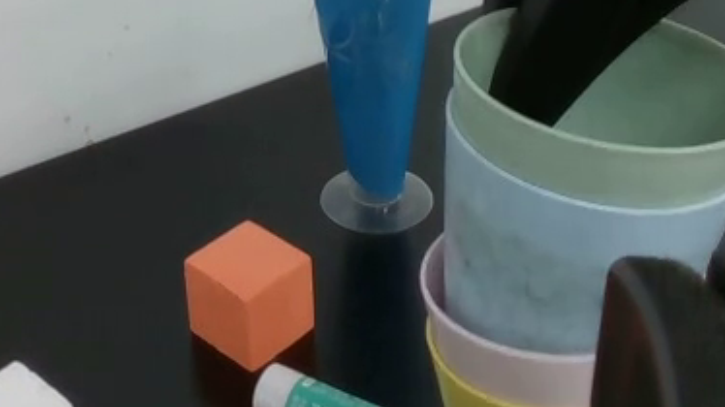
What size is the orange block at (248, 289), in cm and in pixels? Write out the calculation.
True span: about 5.1 cm
Opposite edges: (213, 243), (290, 346)
Apparent span = sqrt((290 - 213)^2 + (346 - 243)^2) = 129 px
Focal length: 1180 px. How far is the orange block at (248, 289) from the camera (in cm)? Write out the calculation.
Depth = focal length * true span / apparent span = 1180 * 5.1 / 129 = 46.7 cm
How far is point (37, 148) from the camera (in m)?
0.628
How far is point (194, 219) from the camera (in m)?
0.562
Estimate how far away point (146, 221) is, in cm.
56.3
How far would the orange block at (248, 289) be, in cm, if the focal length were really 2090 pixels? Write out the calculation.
Depth = focal length * true span / apparent span = 2090 * 5.1 / 129 = 82.6 cm
